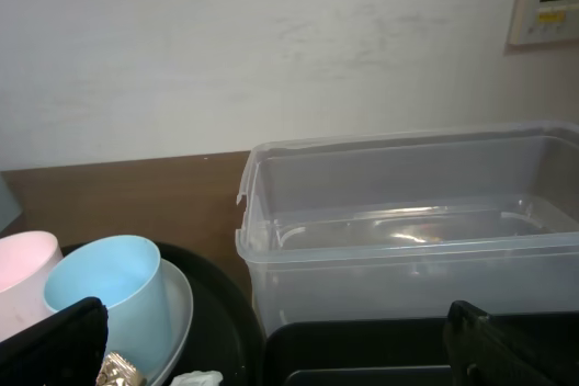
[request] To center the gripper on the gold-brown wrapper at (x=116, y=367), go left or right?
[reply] The answer is left.
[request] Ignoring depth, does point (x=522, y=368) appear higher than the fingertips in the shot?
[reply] No.
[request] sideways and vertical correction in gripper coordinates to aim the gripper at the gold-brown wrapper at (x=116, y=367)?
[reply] It's 0.10 m to the left and 0.13 m down.
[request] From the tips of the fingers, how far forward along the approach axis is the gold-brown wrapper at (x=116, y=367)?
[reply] Something like 0.09 m.
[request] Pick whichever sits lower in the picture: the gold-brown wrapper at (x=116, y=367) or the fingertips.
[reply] The gold-brown wrapper at (x=116, y=367) is lower in the picture.
